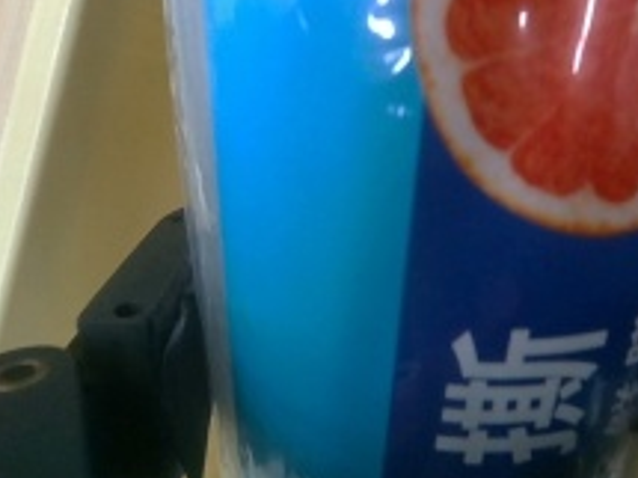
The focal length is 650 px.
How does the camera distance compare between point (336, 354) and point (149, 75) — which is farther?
point (149, 75)

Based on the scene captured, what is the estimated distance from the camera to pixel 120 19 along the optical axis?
0.407ft

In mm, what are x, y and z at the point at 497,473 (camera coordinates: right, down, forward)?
(19, 24, 67)

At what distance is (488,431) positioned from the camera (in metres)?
0.07

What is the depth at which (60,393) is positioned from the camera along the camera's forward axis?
65mm

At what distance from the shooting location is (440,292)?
6.0 centimetres

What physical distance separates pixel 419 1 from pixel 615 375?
43 millimetres

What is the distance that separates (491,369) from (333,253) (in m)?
0.02

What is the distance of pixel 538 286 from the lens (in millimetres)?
60

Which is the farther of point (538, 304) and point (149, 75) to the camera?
point (149, 75)

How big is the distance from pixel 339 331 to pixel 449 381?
0.01 m

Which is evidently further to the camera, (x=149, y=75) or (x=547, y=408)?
(x=149, y=75)

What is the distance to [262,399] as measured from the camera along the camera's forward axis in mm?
72

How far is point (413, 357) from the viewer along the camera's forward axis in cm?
6.3

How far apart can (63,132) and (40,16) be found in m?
0.02

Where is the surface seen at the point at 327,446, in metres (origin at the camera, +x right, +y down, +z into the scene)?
(0.001, 0.022, 0.069)

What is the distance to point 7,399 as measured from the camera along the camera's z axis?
0.06 m

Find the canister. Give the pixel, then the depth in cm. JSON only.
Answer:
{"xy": [446, 143], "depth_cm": 5.6}
